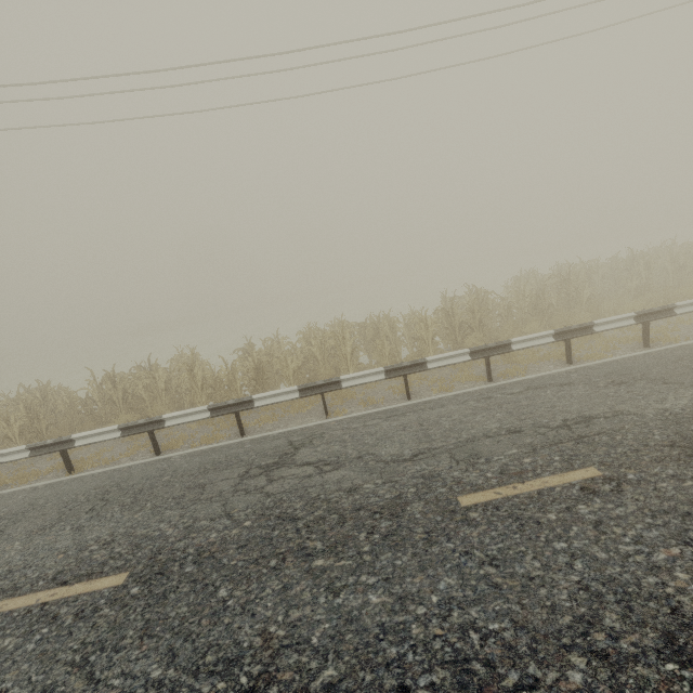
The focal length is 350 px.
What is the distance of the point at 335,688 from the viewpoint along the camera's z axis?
2611mm

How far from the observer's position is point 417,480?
4.82 meters

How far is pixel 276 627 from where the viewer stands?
10.3ft

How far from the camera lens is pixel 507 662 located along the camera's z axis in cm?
256

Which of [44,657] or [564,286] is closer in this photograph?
[44,657]

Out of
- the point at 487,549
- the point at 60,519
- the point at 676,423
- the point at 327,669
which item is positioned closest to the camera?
the point at 327,669

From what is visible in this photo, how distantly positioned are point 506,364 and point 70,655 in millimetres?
9616

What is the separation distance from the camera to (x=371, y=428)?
6.81 m

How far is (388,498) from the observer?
180 inches

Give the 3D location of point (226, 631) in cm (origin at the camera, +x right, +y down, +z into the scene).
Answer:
(-111, 264, 321)

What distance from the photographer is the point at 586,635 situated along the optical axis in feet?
8.60

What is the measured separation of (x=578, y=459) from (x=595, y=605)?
213 centimetres

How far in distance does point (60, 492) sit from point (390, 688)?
7393 mm

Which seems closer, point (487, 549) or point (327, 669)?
point (327, 669)

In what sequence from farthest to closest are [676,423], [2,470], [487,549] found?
[2,470] > [676,423] > [487,549]

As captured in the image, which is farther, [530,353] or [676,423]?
[530,353]

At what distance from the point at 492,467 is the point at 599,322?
552 centimetres

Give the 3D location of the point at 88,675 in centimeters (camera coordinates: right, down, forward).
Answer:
(-229, 292, 308)

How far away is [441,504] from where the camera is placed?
14.0 ft

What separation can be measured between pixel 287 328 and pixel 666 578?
30.0m

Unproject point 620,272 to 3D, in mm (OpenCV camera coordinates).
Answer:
(12322, -3330, 15555)
